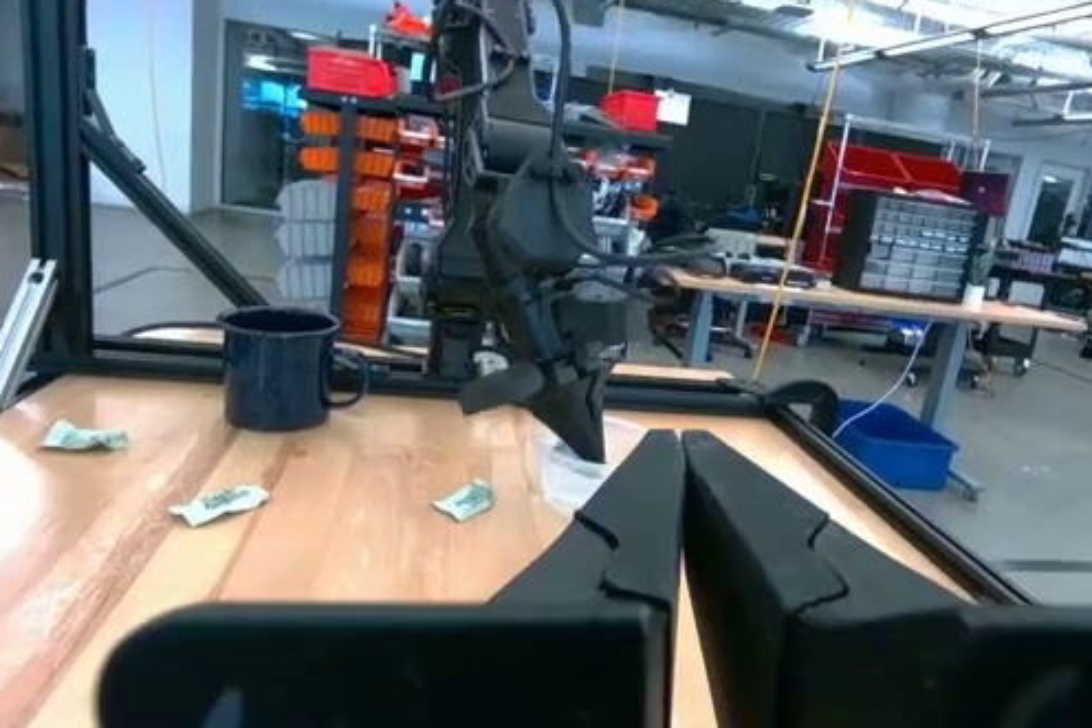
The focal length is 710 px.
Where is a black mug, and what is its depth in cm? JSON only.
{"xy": [282, 355], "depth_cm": 58.9}
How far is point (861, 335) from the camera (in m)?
4.98
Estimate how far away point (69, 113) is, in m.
0.60
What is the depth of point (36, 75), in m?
0.59
